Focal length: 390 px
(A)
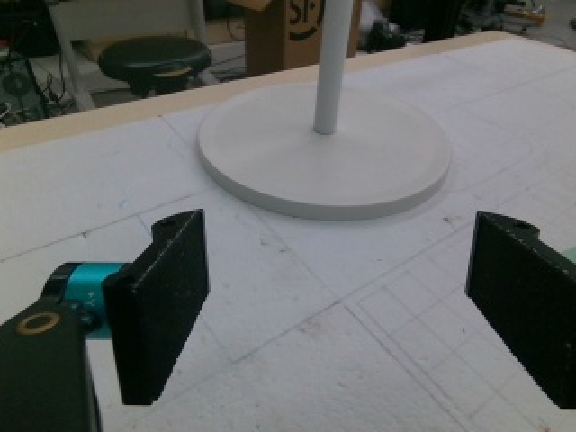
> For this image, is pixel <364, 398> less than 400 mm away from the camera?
yes
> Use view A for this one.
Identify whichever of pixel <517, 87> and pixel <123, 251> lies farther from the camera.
pixel <517, 87>
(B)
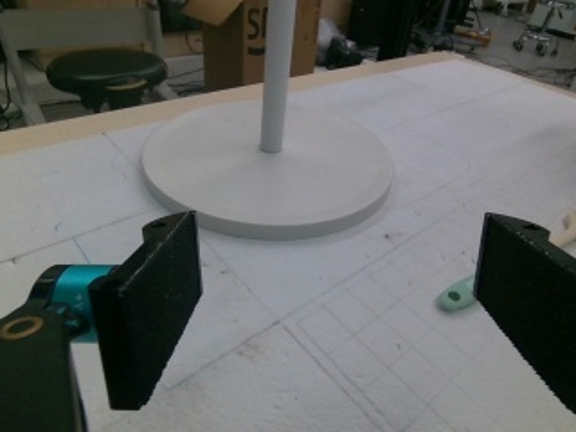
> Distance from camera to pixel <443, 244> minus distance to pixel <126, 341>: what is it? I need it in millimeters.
203
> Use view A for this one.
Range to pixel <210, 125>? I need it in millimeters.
340
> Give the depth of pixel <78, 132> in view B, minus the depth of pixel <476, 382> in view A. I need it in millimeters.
192
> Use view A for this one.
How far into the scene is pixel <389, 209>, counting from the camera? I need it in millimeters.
264
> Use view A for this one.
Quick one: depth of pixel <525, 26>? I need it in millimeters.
3232
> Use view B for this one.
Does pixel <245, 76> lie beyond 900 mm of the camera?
yes
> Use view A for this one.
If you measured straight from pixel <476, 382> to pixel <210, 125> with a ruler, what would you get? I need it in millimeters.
274
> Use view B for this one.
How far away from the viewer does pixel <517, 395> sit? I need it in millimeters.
184
